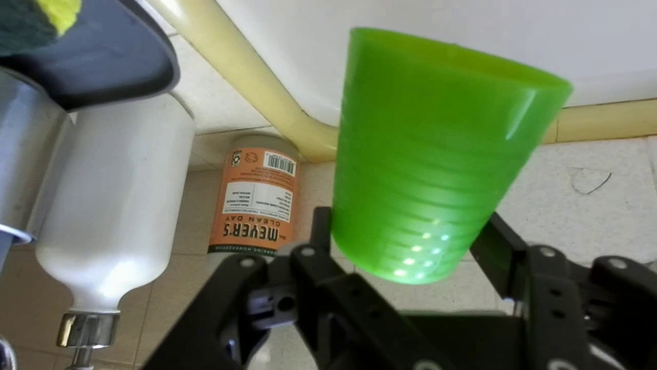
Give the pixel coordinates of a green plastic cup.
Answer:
(436,154)

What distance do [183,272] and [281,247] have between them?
259 millimetres

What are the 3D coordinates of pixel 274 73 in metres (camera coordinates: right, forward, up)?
(-0.043, 0.280, 0.084)

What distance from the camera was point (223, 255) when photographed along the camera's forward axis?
0.287 metres

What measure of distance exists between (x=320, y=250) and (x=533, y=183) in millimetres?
236

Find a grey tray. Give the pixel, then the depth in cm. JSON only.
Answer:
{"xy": [118, 61], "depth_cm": 16.6}

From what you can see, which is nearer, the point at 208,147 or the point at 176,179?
the point at 176,179

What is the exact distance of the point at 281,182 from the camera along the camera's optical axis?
1.032 feet

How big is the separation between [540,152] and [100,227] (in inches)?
12.55

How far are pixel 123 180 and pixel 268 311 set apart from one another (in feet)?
0.575

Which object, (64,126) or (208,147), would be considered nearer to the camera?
(64,126)

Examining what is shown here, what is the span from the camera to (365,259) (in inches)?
5.34

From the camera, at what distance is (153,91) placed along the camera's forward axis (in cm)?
17.5

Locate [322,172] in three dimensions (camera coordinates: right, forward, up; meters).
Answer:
(-0.009, 0.367, 0.014)

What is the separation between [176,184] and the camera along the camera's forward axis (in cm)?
27.6

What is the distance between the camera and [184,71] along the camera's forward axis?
0.250 meters

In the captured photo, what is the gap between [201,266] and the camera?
15.08 inches

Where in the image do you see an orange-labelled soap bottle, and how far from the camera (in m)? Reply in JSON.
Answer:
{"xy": [256, 200], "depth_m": 0.300}

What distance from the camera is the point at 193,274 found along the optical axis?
38.4 cm

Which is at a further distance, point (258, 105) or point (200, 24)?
point (258, 105)

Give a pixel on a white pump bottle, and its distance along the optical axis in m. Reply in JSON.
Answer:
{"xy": [118, 195], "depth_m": 0.237}
